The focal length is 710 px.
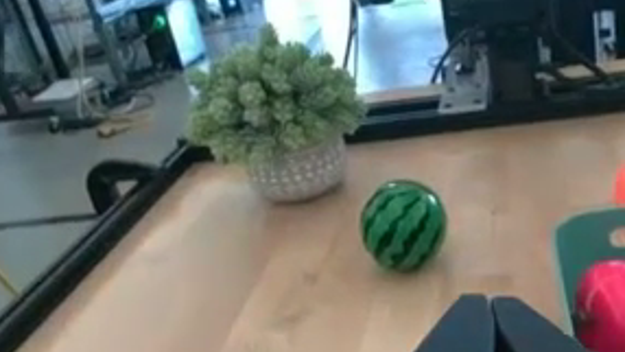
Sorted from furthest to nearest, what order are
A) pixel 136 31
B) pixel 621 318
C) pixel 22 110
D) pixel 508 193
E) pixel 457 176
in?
pixel 136 31 → pixel 22 110 → pixel 457 176 → pixel 508 193 → pixel 621 318

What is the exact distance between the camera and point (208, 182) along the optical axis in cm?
74.5

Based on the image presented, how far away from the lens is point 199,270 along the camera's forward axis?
573mm

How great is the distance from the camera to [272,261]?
1.837 feet

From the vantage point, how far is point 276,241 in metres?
0.586

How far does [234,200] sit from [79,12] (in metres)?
3.908

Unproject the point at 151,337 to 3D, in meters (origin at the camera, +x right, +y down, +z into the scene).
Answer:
(-0.107, 0.110, 0.498)

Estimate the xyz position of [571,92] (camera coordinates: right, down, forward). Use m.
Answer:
(0.271, -0.088, 0.713)

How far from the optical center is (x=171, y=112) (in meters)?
4.009

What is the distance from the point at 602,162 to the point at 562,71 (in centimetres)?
21.9

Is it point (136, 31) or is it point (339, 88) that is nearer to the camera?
point (339, 88)

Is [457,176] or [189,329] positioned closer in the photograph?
[189,329]

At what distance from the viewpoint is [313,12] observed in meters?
4.593

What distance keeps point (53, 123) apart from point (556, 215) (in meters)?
4.045

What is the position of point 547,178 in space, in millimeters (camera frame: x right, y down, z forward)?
(199, 2, 577)

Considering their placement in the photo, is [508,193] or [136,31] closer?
[508,193]

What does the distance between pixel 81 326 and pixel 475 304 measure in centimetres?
48.2

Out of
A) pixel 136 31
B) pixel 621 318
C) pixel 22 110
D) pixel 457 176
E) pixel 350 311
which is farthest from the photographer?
pixel 136 31

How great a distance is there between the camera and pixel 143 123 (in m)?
3.951

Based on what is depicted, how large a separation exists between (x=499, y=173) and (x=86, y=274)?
35.6cm

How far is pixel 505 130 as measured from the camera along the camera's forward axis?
0.696 metres

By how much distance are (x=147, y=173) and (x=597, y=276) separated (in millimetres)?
502

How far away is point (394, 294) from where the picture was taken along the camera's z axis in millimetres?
475
